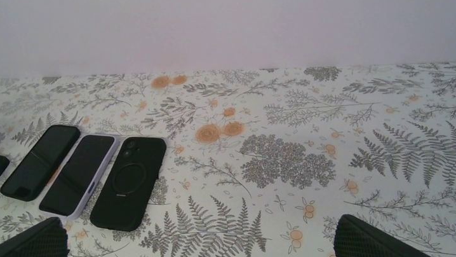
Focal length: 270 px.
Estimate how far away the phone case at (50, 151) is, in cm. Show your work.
True size ≈ 15.2 cm
Edges: (14, 198), (71, 125)
Apparent size = sqrt((71 - 14)^2 + (198 - 125)^2) = 93 px
Distance = focal length * true size / apparent size = 270 * 15.2 / 93 = 44.1 cm
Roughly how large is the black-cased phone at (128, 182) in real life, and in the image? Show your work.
True size ≈ 15.0 cm
Edges: (111, 228), (146, 137)
Apparent size = sqrt((146 - 111)^2 + (228 - 137)^2) = 97 px
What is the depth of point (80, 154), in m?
0.453
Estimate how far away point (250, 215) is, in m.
0.337
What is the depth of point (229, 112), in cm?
45.5
